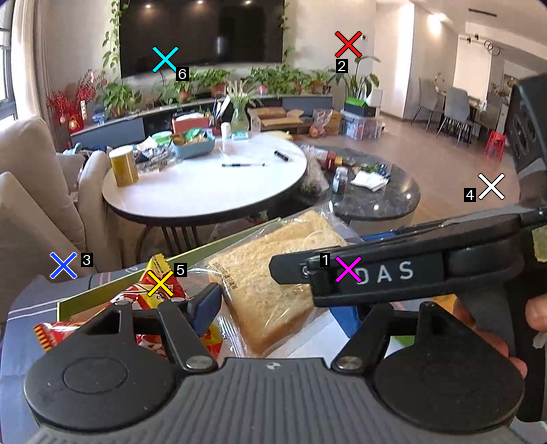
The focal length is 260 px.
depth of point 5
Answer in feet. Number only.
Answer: 0.6
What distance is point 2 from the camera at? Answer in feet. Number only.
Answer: 7.9
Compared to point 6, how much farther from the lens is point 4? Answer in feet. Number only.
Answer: 0.9
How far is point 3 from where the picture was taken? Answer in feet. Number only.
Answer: 1.3
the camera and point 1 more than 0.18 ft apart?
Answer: Yep.
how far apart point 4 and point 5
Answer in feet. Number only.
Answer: 10.3
